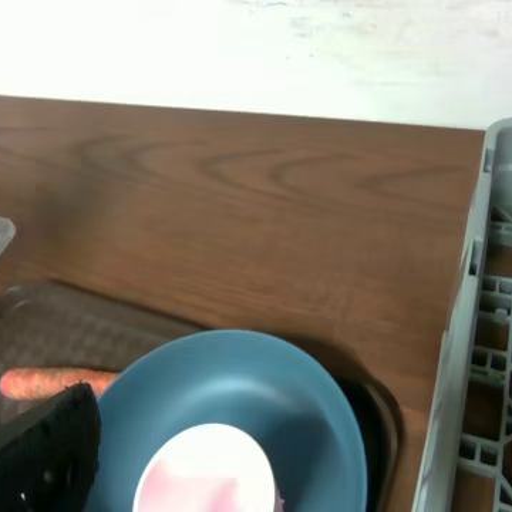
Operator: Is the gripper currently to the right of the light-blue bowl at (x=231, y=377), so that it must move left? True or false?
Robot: True
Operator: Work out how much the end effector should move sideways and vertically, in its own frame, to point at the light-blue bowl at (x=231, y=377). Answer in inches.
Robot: Shift 2.3 inches to the left and 6.3 inches down.
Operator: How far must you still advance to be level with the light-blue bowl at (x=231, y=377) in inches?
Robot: The light-blue bowl at (x=231, y=377): 8.2 inches.
